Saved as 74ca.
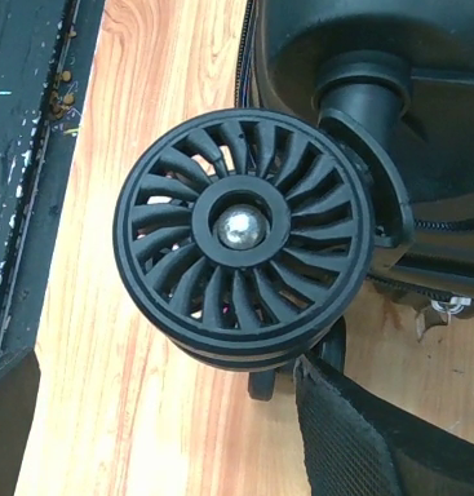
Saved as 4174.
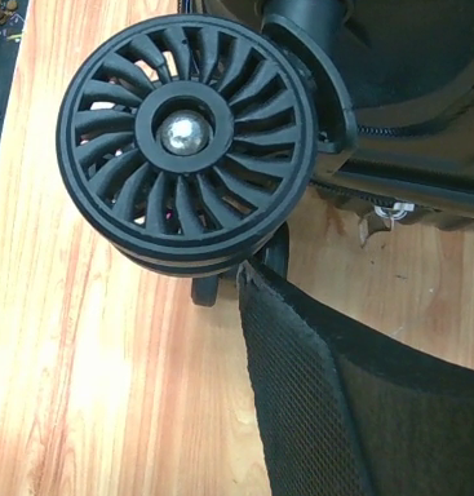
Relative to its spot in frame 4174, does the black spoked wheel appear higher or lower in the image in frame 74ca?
lower

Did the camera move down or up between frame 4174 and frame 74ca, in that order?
up

